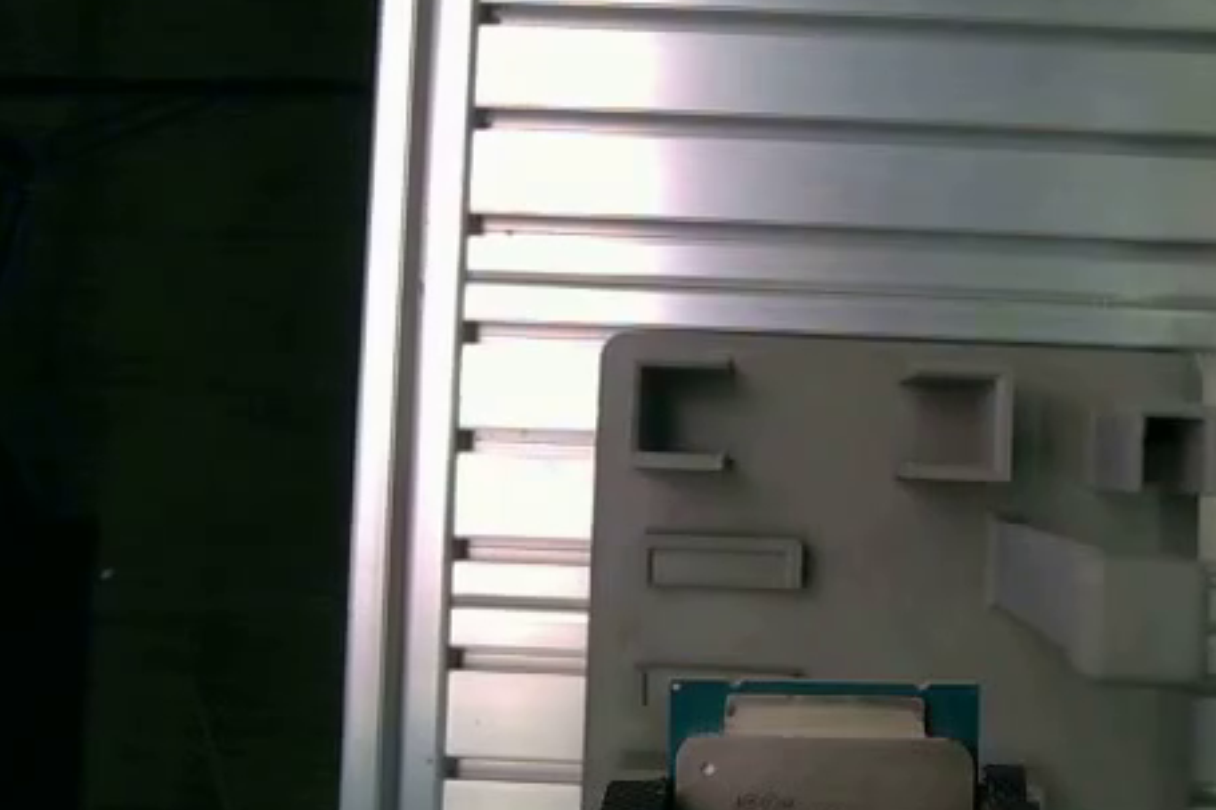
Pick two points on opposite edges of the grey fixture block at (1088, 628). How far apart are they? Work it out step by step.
Actual size ≈ 2.8 cm
Edge pixels: (1079, 672), (1106, 555)
Size in pixels = √((1106 − 1079)² + (672 − 555)²) = 120 px
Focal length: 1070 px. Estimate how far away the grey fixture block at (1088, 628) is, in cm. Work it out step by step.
Distance = focal length × actual size / size in pixels = 1070 × 2.8 / 120 = 25.0 cm
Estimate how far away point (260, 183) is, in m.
1.222
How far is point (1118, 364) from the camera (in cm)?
38.5
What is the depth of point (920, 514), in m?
0.381
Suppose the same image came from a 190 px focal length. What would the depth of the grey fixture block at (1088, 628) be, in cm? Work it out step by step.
Distance = focal length × actual size / size in pixels = 190 × 2.8 / 120 = 4.4 cm
